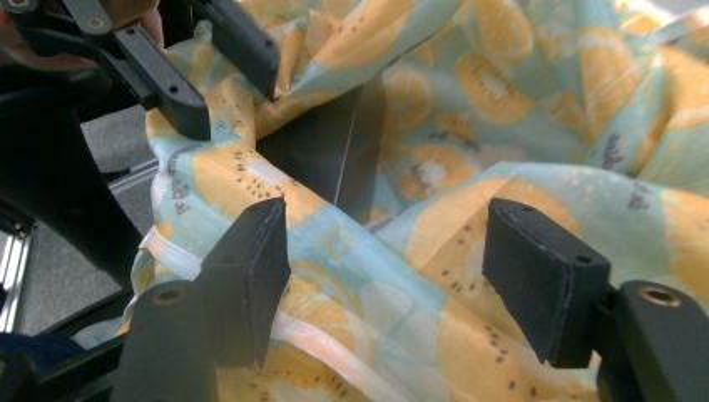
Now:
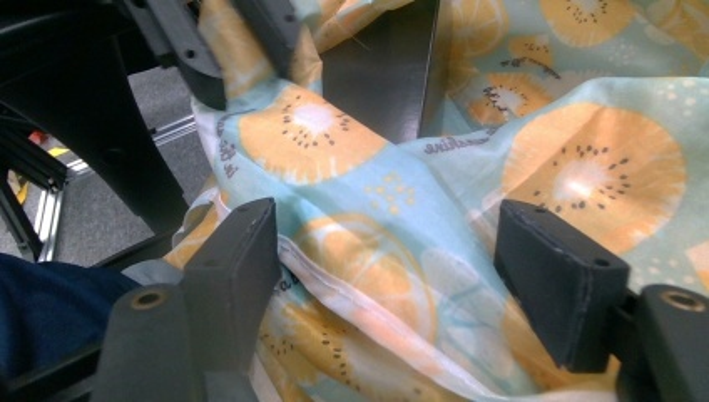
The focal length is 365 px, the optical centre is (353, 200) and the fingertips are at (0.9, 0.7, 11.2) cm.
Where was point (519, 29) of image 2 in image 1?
[445, 104]
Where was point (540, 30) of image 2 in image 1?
[463, 106]
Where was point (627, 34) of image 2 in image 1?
[532, 117]
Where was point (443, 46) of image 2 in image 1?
[376, 120]
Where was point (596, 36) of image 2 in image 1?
[508, 116]
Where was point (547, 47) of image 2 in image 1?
[469, 122]
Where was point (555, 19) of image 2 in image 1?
[475, 99]
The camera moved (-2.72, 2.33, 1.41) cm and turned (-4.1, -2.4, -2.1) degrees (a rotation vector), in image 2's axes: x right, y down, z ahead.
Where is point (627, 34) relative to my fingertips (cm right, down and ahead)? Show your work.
Same point in image 1: (532, 117)
Lens distortion: small
With the camera's turn undone = (532, 117) rotated by (4.1, 2.4, 2.1) degrees = (559, 94)
Disparity in x = 559 - 627 = -68 px
Pixels from centre = 559 - 353 = 206 px
Depth = (focal length × move right - pixels from centre × move ahead) / disparity = (365 × (-2.72) - 206 × 1.41) / (-68) = (-992.8 - 290.46) / (-68) = -1283.26 / (-68) = 18.9 cm
Right of the camera ≈ 14.4 cm
Down from the camera ≈ -8.6 cm
From the fingertips = (right, down, depth) - fingertips = (14.4, -8.6, 18.9) - (0.9, 0.7, 11.2) = (13.5, -9.3, 7.7) cm
Between the fingers? no
